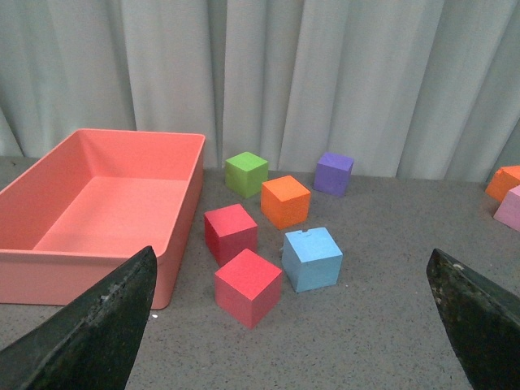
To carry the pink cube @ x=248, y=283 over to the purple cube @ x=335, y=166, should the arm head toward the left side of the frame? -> No.
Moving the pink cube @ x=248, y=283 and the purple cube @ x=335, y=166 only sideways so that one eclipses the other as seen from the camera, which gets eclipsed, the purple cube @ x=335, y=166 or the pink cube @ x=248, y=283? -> The purple cube.
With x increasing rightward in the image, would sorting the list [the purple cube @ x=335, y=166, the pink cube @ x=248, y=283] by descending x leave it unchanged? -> Yes.
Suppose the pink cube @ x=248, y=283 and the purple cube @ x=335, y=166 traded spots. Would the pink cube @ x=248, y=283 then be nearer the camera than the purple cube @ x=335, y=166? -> No.
